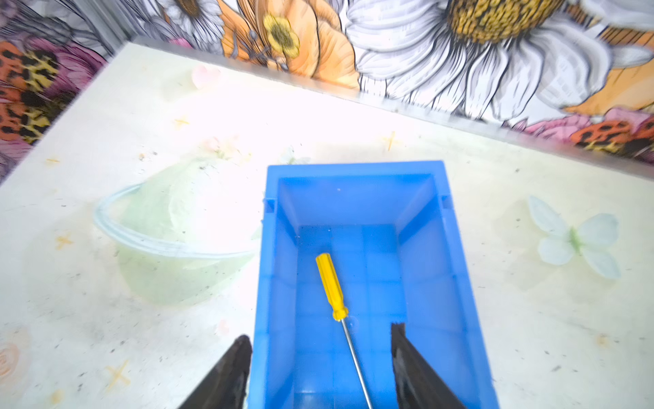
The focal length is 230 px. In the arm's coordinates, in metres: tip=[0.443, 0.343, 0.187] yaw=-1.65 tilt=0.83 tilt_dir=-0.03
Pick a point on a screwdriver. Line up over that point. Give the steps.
Screwdriver: at (330, 286)
Going straight down, the gripper lands at: (327, 321)
Gap right in the picture ~ 0.005 m
Gap up in the picture ~ 0.034 m
Picture right, in the arm's axes = (cos(yaw), sin(yaw)) = (cos(-1.65), sin(-1.65)) = (-0.079, -0.997)
Picture up, in the arm's axes = (-sin(yaw), cos(yaw)) = (0.997, -0.079)
Move = gap right * picture right + gap up * picture up = 0.005 * (-0.079, -0.997) + 0.034 * (0.997, -0.079) = (0.034, -0.008) m
Goal = tip + move = (0.443, 0.343) + (0.034, -0.008) = (0.477, 0.335) m
Length of the move = sqrt(0.034**2 + (-0.008)**2) = 0.035 m
Already lined up (within 0.02 m)? 0.035 >= 0.02, so no
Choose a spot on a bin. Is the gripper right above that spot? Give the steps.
Bin: at (353, 168)
Going straight down, the gripper lands at: (327, 321)
Gap right in the picture ~ 0.027 m
Gap up in the picture ~ 0.118 m
Picture right, in the arm's axes = (cos(yaw), sin(yaw)) = (cos(-1.65), sin(-1.65)) = (-0.079, -0.997)
Picture up, in the arm's axes = (-sin(yaw), cos(yaw)) = (0.997, -0.079)
Move = gap right * picture right + gap up * picture up = 0.027 * (-0.079, -0.997) + 0.118 * (0.997, -0.079) = (0.116, -0.036) m
Goal = tip + move = (0.443, 0.343) + (0.116, -0.036) = (0.559, 0.307) m
Length of the move = sqrt(0.116**2 + (-0.036)**2) = 0.121 m
Lined up (within 0.02 m)? 0.121 >= 0.02, so no
